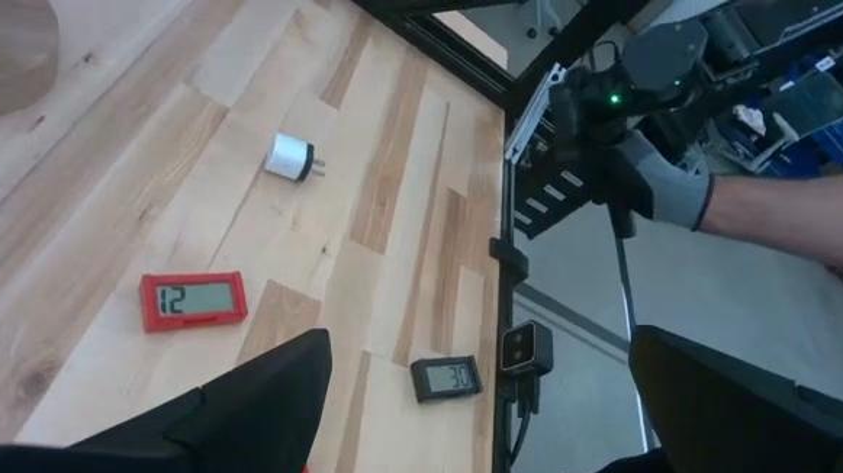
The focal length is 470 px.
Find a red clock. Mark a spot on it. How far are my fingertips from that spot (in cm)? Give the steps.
Where the fingertips would meet: at (487, 348), depth ~ 11.0 cm
Red clock: at (187, 299), depth ~ 31.8 cm
Forward = object depth - fingertip depth = 31.8 - 11.0 = 20.8 cm
Right of the fingertips ~ -18.5 cm
Down from the fingertips ~ 0.3 cm
Straight-line distance = sqrt(forward**2 + right**2 + down**2) = sqrt(20.8**2 + (-18.5)**2 + 0.3**2) = 27.8 cm
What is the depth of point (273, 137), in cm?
44.4
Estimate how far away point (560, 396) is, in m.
1.786
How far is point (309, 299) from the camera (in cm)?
38.7
